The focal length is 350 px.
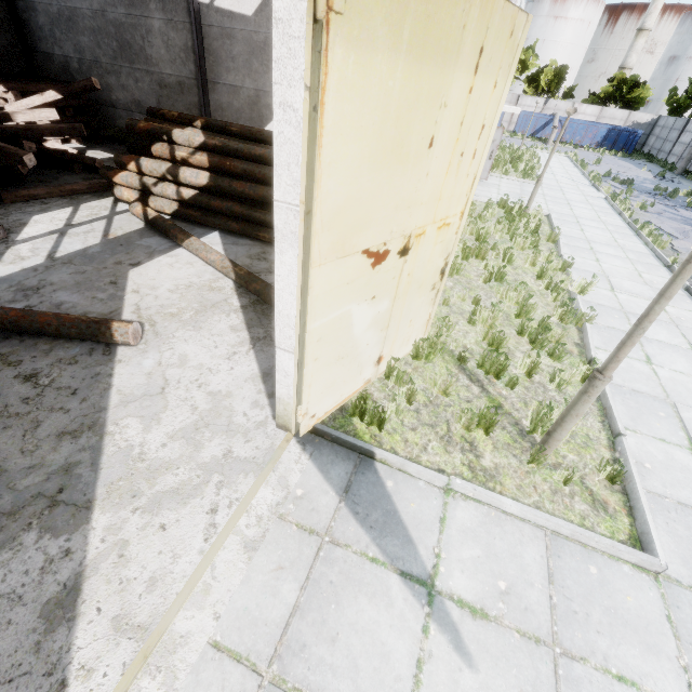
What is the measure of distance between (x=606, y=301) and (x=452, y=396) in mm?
5627

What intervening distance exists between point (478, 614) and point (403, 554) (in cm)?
72

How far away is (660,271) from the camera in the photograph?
9797 millimetres

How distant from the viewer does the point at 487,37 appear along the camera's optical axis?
285 cm

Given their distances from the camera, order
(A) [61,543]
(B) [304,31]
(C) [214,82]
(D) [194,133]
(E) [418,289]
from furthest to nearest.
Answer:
1. (C) [214,82]
2. (D) [194,133]
3. (E) [418,289]
4. (A) [61,543]
5. (B) [304,31]

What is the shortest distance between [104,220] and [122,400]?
19.5 feet

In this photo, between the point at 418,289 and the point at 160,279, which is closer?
the point at 418,289

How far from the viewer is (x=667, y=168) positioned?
1179 inches

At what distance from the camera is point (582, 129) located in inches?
1409

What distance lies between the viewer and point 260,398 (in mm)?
4262

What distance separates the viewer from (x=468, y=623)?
9.20ft

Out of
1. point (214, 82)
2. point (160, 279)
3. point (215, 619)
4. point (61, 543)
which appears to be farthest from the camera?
point (214, 82)

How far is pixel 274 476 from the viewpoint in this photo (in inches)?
138

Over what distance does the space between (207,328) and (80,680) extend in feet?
12.7

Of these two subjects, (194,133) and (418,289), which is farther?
(194,133)

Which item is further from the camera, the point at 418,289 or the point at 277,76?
the point at 418,289

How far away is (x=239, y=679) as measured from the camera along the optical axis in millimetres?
2393

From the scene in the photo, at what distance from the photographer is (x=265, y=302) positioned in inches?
231

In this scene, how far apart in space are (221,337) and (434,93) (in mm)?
3930

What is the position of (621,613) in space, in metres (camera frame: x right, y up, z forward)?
(2.38, -2.31, 2.99)

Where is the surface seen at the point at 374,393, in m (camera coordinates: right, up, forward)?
(0.39, -0.64, 4.71)

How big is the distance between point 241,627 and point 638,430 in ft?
17.5

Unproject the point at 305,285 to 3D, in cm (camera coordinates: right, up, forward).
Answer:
(-33, 49, 281)
